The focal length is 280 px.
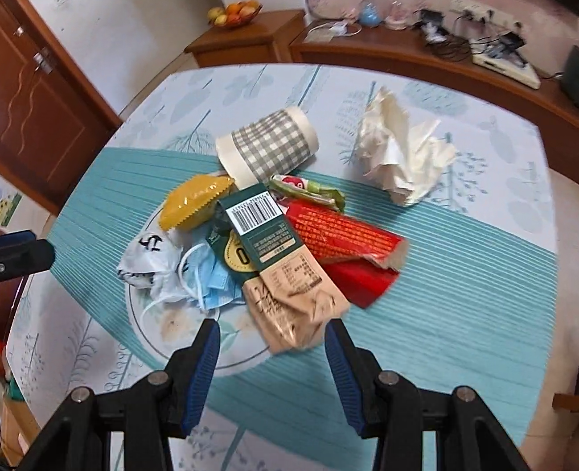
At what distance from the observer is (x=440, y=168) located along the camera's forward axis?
200 millimetres

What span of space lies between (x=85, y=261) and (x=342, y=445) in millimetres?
351

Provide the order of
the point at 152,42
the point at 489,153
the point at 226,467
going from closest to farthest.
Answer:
the point at 226,467 < the point at 489,153 < the point at 152,42

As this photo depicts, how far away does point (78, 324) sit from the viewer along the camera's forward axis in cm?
23.9

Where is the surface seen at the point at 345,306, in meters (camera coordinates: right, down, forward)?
(0.034, 0.042, 0.158)

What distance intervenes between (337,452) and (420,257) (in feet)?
0.534

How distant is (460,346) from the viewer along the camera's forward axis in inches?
6.41

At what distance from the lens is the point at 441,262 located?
196 mm

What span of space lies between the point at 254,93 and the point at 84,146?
6.952ft

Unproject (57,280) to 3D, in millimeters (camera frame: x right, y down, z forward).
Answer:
(-331, 59, 279)

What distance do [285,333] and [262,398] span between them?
0.064 metres

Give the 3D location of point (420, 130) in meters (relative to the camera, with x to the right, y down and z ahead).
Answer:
(0.121, -0.097, 0.216)

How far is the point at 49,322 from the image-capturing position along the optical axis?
0.822 feet

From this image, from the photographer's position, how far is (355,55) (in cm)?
96.1

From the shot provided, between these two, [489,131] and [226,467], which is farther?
[489,131]

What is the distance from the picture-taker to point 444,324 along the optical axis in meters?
0.174

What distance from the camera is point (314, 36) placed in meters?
1.036

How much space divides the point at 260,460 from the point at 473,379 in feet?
0.563

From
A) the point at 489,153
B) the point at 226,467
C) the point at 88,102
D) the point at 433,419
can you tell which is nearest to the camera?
the point at 433,419

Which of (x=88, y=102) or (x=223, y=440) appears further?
(x=88, y=102)

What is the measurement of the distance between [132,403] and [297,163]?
222 mm

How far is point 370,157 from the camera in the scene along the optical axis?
183mm

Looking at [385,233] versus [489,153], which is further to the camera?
[489,153]
